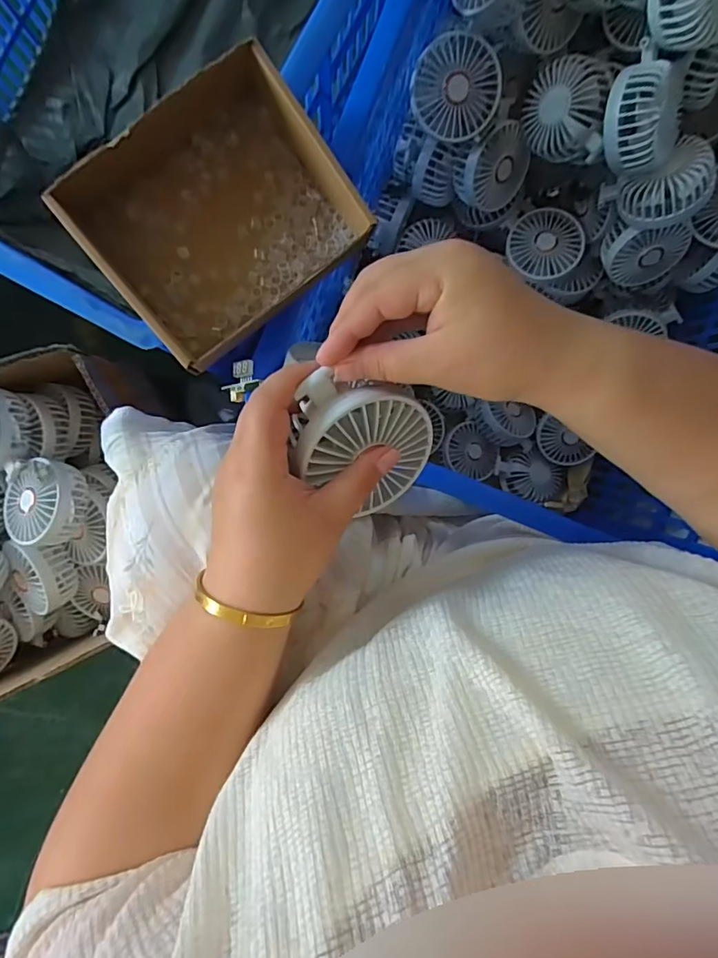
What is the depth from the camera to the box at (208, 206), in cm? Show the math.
Opposite edges: (112, 287), (315, 127)
Real span across the view ≈ 17.6 cm
Span in pixels = √((315 − 112)² + (287 − 127)²) = 258 px
Focal length ≈ 530 px
Depth = focal length × real span ÷ span in pixels = 530 × 17.6 ÷ 258 = 36.2 cm
